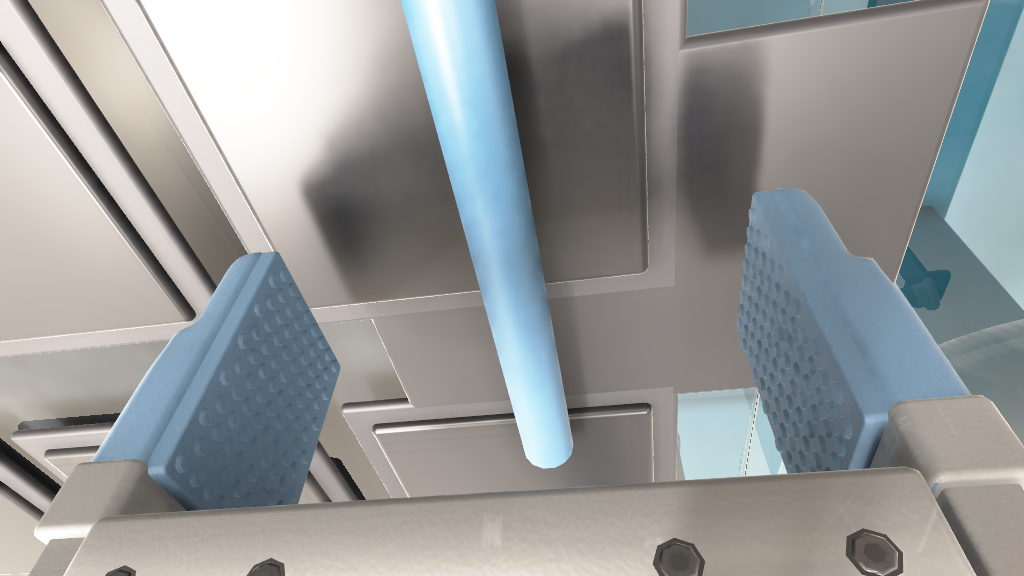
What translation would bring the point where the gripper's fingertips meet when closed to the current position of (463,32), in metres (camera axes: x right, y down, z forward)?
(-0.009, -0.043, -0.031)

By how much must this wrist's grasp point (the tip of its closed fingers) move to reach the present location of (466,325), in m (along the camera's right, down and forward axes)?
(-0.014, 0.010, 0.037)

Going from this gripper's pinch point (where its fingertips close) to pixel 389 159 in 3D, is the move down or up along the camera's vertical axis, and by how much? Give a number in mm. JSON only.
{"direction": "up", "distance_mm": 29}

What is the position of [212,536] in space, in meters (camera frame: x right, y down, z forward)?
(-0.034, 0.029, 0.069)

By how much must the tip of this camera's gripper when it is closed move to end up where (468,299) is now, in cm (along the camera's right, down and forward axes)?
(-1.3, 0.2, 3.0)

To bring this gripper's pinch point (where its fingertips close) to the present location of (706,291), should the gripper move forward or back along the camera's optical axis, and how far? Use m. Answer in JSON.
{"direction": "forward", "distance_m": 0.026}

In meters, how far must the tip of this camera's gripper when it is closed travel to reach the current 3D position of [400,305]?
0.046

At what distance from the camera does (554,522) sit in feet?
0.207

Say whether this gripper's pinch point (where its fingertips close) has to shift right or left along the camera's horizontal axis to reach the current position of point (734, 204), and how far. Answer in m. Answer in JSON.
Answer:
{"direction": "right", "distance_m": 0.050}

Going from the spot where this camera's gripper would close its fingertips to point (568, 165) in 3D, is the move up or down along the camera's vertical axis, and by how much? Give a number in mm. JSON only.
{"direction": "up", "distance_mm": 27}

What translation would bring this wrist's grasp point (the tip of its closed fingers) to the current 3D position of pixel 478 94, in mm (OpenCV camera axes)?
(-7, -35, -24)

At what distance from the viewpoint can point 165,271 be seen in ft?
0.518

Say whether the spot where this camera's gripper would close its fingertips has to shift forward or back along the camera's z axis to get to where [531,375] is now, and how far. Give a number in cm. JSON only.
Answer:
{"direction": "forward", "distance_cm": 2.6}

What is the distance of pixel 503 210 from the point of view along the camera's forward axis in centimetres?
12.4

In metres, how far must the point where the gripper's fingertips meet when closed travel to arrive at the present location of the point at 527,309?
0.013

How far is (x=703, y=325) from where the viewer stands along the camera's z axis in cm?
16.6

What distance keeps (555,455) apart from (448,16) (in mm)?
130

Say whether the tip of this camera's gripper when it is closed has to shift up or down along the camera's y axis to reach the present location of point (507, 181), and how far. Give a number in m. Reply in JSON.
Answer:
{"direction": "up", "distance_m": 0.022}
